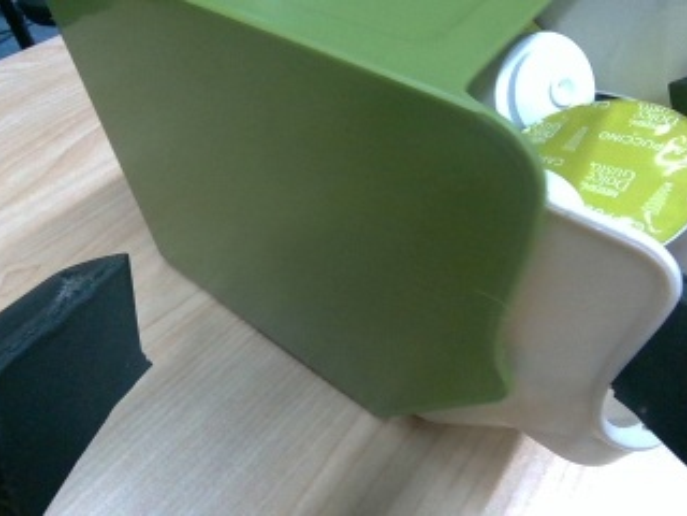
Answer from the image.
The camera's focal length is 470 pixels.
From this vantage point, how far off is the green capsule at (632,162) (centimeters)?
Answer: 13.9
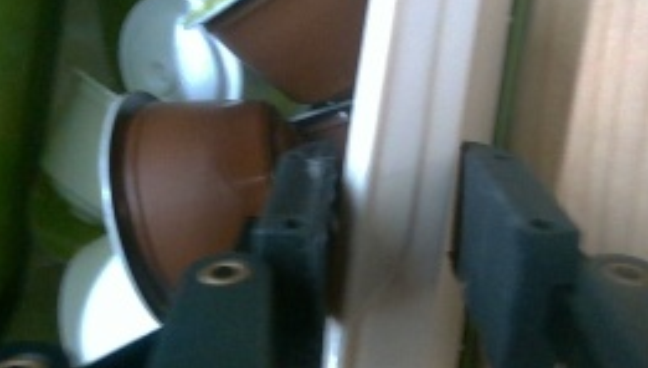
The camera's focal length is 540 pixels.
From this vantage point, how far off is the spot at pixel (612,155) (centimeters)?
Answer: 11.6
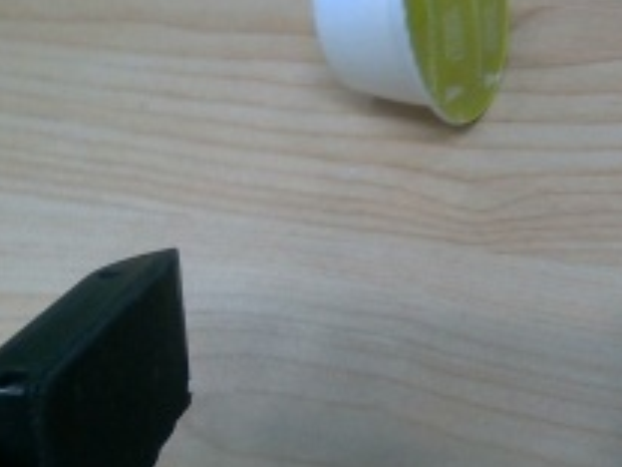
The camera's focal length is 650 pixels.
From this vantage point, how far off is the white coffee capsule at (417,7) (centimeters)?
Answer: 13.0
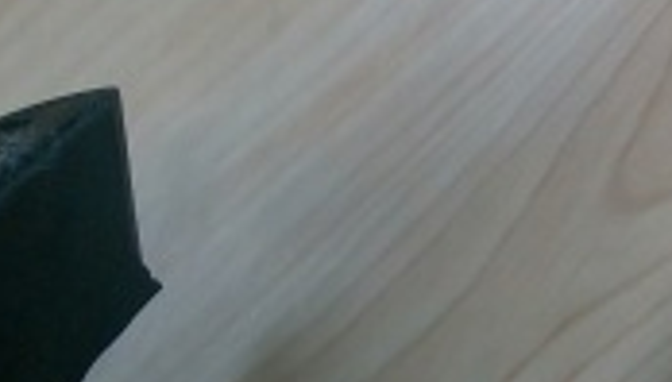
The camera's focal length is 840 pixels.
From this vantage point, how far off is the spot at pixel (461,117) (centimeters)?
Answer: 13.0
